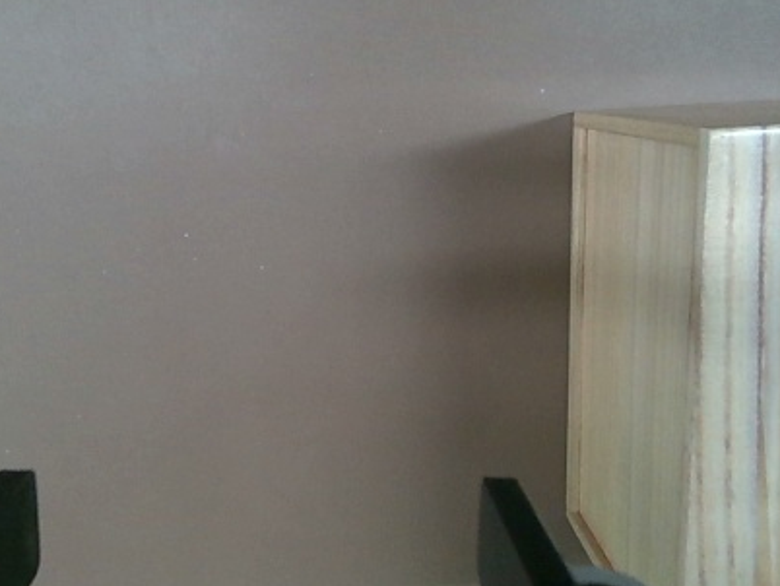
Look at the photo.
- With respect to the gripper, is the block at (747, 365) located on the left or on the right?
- Right.
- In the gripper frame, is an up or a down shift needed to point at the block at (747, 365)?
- Down.
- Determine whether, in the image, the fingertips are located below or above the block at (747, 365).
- Below.
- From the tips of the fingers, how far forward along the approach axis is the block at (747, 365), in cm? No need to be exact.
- 23 cm.
